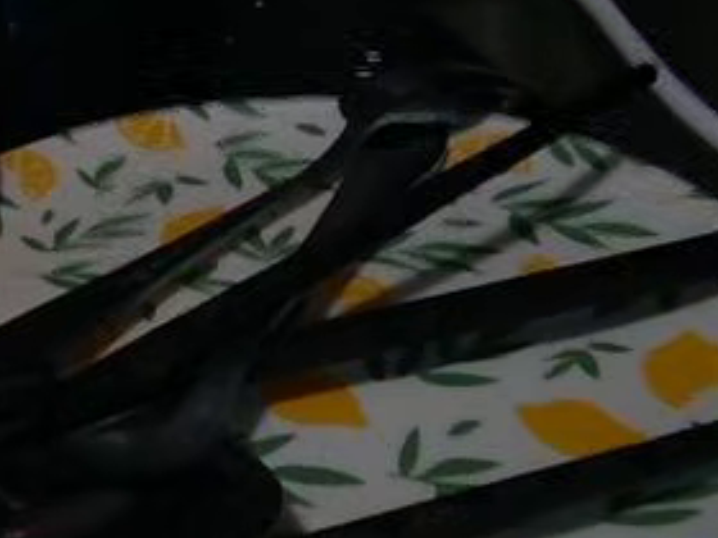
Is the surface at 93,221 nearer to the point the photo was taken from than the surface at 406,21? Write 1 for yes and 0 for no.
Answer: 1
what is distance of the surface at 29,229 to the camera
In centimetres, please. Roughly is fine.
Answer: approximately 24 centimetres
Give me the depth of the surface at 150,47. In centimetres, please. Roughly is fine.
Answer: approximately 35 centimetres
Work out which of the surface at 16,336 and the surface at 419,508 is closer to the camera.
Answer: the surface at 419,508
